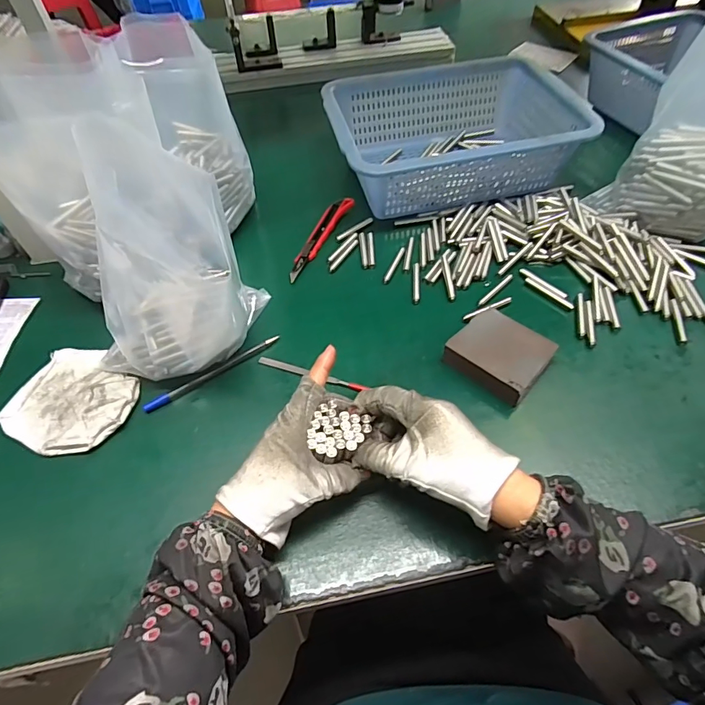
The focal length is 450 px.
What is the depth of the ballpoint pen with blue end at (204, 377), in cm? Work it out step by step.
Edges: (143, 411), (278, 339)
Real size parallel to the image plane ~ 15.0 cm
Apparent size = sqrt((278 - 143)**2 + (411 - 339)**2) = 153 px
Depth = focal length * real size / apparent size = 450 * 15.0 / 153 = 44.1 cm
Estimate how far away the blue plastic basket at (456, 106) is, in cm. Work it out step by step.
Edges: (345, 159), (600, 115)
Real size parallel to the image plane ~ 35.0 cm
Apparent size = sqrt((600 - 345)**2 + (159 - 115)**2) = 259 px
Depth = focal length * real size / apparent size = 450 * 35.0 / 259 = 60.8 cm
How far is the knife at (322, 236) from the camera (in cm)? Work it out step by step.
Edges: (351, 198), (289, 281)
Real size parallel to the image plane ~ 12.7 cm
Apparent size = sqrt((351 - 289)**2 + (281 - 198)**2) = 104 px
Depth = focal length * real size / apparent size = 450 * 12.7 / 104 = 55.0 cm
